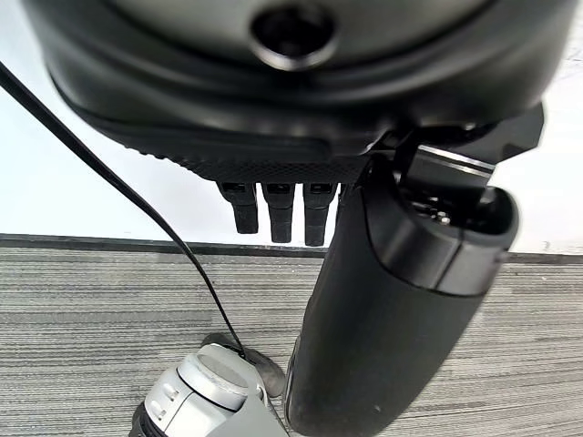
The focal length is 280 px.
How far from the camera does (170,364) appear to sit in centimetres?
55.1

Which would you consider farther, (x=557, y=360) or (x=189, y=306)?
(x=557, y=360)

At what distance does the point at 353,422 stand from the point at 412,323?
0.150 feet

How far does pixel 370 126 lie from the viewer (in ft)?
0.179

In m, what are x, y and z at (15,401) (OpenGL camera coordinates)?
(-0.531, -0.319, -0.493)

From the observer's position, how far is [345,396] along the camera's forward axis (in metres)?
0.081

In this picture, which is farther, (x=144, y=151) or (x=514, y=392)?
(x=514, y=392)

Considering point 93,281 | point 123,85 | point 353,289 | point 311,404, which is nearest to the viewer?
point 123,85

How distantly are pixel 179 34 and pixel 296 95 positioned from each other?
0.019m

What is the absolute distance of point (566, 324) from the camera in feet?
2.527

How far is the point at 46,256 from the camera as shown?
55.2 centimetres

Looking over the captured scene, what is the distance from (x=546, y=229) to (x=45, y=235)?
1104mm

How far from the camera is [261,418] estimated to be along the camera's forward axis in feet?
0.783

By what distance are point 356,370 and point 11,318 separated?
730mm

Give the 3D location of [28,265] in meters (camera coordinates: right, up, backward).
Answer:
(-0.541, -0.072, -0.540)

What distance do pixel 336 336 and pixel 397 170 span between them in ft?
0.150

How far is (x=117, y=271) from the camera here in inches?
22.33

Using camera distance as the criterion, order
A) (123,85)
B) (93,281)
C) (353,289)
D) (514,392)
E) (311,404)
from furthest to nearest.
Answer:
(514,392), (93,281), (311,404), (353,289), (123,85)

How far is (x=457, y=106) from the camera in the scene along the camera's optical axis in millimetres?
51

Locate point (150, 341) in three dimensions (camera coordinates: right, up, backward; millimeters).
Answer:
(-306, -226, -554)

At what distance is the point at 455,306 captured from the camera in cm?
6.0

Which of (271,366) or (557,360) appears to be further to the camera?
(557,360)

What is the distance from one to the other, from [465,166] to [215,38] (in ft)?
0.178
